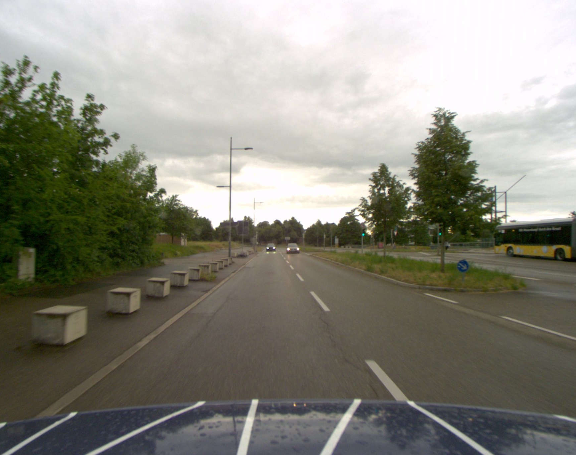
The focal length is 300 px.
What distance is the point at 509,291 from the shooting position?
10.5 m

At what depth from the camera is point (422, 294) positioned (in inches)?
405

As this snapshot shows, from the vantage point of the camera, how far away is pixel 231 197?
24386mm

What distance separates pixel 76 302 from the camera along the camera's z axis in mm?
7355

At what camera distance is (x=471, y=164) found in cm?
1373

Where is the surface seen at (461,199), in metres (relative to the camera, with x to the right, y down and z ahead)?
(6.95, -1.08, 13.36)

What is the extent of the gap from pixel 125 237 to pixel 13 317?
333 inches

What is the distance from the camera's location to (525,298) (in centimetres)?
981

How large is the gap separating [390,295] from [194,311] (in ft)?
20.2

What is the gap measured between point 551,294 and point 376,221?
399 inches

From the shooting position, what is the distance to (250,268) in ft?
67.7

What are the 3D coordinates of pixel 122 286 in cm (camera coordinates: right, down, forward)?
(-593, 212, 1010)

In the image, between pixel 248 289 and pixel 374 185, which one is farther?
pixel 374 185

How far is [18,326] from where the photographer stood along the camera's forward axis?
5191mm

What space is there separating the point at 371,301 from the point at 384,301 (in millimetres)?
351

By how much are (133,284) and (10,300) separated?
3.88 meters

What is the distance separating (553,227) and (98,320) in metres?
33.0

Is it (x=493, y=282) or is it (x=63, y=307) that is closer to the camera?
(x=63, y=307)

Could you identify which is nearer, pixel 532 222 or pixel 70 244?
pixel 70 244

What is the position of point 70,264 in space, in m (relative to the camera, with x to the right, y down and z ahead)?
(-7.04, 1.18, 8.97)

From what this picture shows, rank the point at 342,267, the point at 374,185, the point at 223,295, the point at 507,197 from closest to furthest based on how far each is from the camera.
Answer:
the point at 223,295 < the point at 342,267 < the point at 374,185 < the point at 507,197

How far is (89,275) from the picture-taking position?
36.8 ft

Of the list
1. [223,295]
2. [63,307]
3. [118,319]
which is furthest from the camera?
[223,295]
